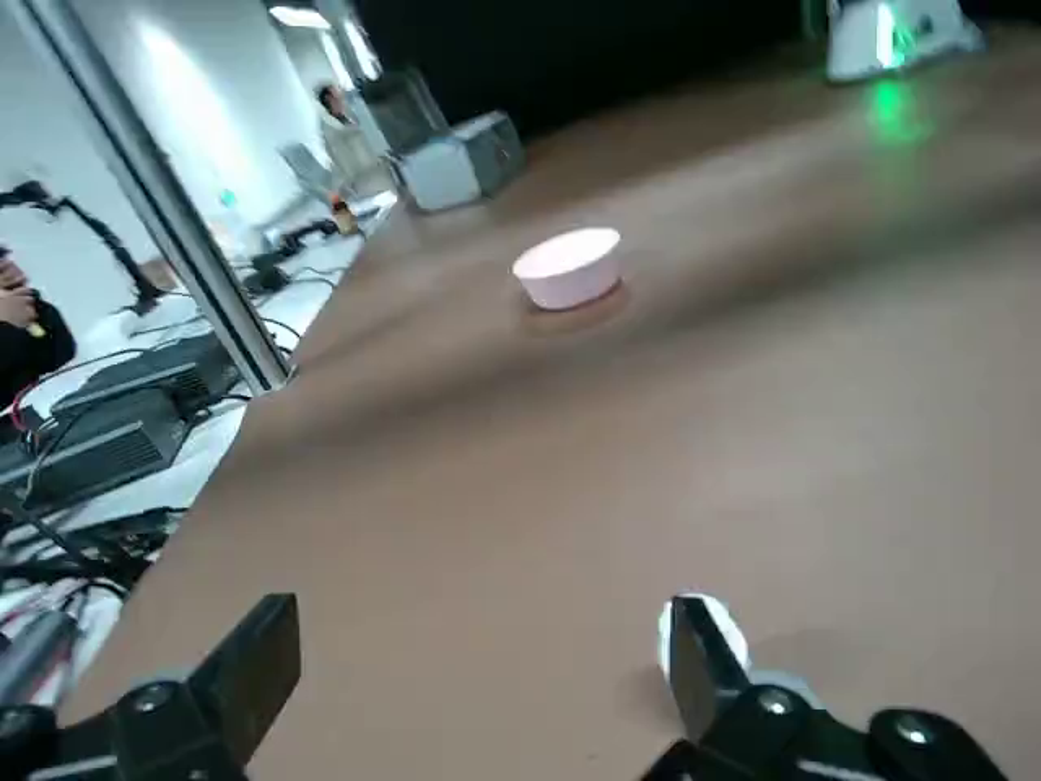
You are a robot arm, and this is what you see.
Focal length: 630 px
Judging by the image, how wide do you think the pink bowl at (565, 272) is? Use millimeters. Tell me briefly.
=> Width-wise, the pink bowl at (565, 272) comes in at 96 millimeters.
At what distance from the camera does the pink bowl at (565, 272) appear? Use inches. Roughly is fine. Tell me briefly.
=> Relative to the camera, the pink bowl at (565, 272) sits at a depth of 25 inches.
